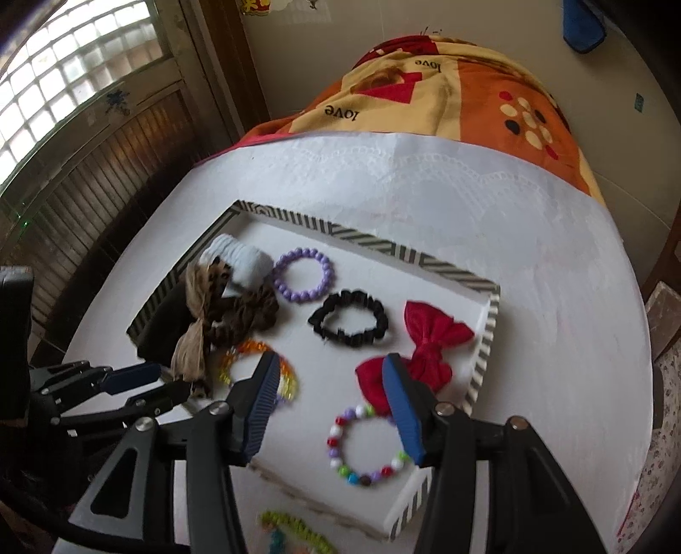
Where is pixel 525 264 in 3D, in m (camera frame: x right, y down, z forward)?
(0.220, -0.030, 0.232)

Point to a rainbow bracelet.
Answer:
(287, 372)

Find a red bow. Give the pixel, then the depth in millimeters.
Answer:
(425, 341), 203 millimeters

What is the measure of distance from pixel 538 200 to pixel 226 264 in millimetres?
374

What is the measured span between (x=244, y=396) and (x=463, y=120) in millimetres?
413

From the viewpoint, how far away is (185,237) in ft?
1.17

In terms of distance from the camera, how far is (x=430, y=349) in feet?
0.64

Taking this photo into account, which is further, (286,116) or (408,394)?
(286,116)

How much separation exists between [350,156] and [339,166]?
0.02 m

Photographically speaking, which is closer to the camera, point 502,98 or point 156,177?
point 502,98

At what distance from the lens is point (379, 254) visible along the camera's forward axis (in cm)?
26.2

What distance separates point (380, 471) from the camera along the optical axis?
0.16 metres

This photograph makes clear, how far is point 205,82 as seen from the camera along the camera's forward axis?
459mm

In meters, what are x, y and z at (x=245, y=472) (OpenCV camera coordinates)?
(-0.072, 0.155, 0.176)

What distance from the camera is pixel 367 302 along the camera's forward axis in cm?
23.7

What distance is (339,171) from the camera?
310mm

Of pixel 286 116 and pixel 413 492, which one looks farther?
pixel 286 116

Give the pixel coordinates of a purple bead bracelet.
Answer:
(303,277)

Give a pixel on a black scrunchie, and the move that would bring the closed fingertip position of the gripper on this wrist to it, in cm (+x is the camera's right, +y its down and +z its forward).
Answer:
(349, 318), offset (1.8, -1.1, 11.4)

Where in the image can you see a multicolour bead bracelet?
(365, 443)

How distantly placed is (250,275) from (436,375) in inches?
7.50

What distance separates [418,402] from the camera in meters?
0.08

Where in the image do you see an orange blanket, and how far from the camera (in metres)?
(447, 93), 0.300 metres
